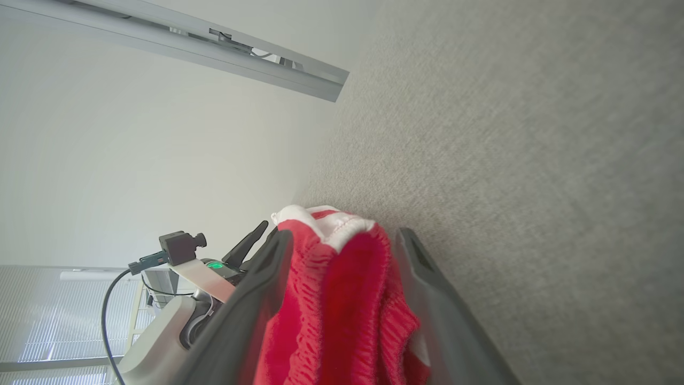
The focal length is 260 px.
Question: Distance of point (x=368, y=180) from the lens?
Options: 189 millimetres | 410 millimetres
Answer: 189 millimetres

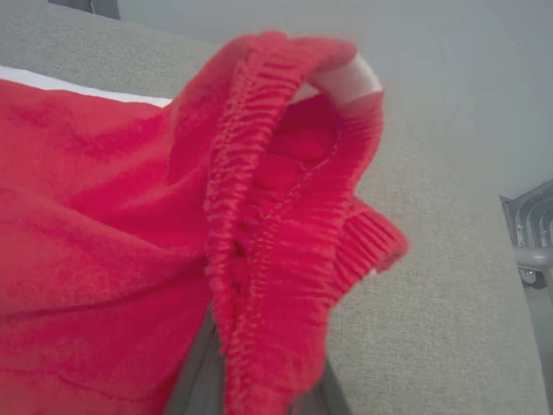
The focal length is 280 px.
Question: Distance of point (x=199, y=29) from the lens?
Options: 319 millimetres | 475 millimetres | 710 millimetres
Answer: 475 millimetres

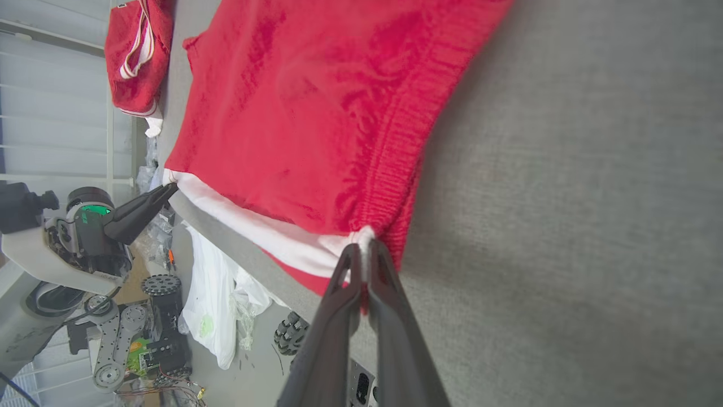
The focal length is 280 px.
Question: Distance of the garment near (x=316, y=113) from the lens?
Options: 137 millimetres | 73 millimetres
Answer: 137 millimetres

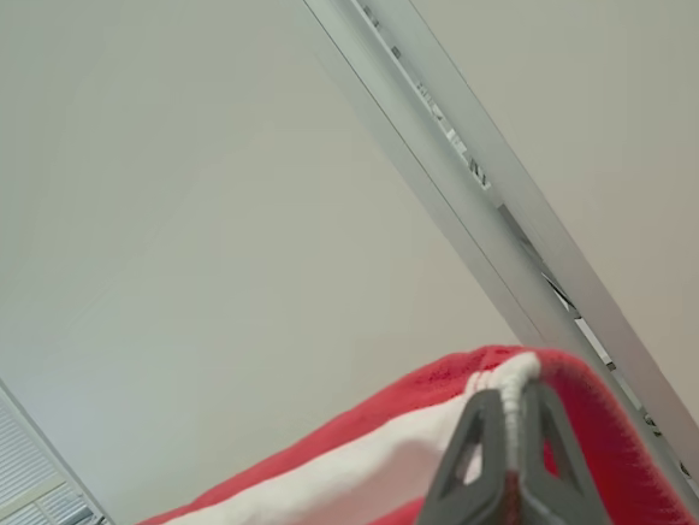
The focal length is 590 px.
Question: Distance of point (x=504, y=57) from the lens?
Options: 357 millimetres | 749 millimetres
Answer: 357 millimetres

